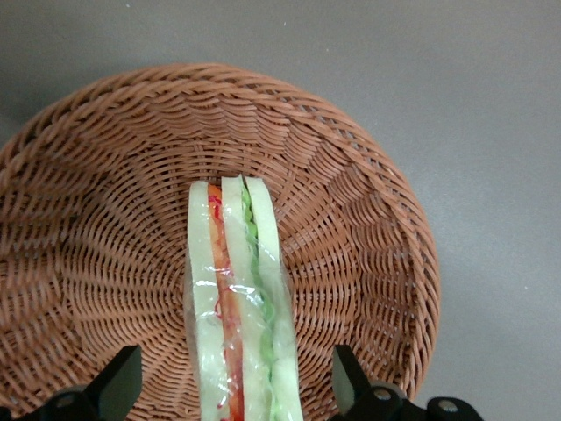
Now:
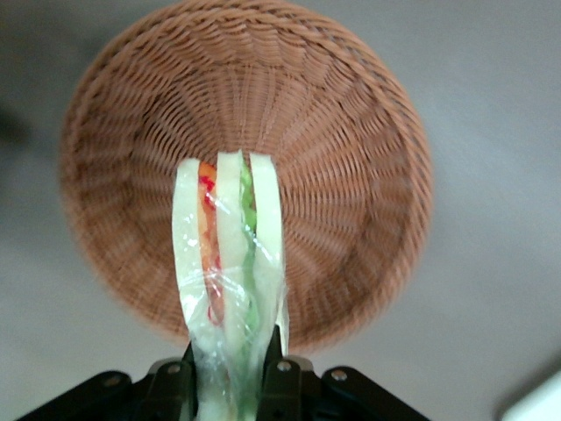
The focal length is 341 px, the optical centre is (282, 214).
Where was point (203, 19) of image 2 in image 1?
[166, 91]
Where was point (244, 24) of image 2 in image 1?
[216, 98]
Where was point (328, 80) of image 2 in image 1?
[313, 161]
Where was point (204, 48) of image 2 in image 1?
[166, 122]
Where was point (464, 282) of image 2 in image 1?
[464, 382]
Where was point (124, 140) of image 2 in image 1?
[57, 226]
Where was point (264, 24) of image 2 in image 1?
[241, 99]
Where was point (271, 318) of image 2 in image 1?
moved
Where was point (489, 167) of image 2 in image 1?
[485, 253]
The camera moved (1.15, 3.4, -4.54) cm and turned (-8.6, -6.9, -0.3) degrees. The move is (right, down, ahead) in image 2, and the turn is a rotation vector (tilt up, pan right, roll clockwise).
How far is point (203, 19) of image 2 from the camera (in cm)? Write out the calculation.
Same point in image 1: (166, 91)
Lens distortion: small
Corrected for the turn = (166, 91) rotated by (8.6, 6.9, 0.3) degrees = (205, 34)
Parallax in y = 34 − 19 = 15 px
Pixels from centre = 34 − 214 = -180 px
Depth = (focal length × move down − pixels from centre × move ahead) / parallax = (341 × 3.4 − (-180) × (-4.54)) / 15 = (1159.4 − 817.2) / 15 = 342.2 / 15 = 22.8 cm
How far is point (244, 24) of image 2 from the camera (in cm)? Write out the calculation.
Same point in image 1: (216, 98)
Lens distortion: small
Corrected for the turn = (216, 98) rotated by (8.6, 6.9, 0.3) degrees = (256, 40)
Parallax in y = 40 − 24 = 16 px
Pixels from centre = 40 − 214 = -174 px
Depth = (focal length × move down − pixels from centre × move ahead) / parallax = (341 × 3.4 − (-174) × (-4.54)) / 16 = (1159.4 − 789.96) / 16 = 369.44 / 16 = 23.1 cm
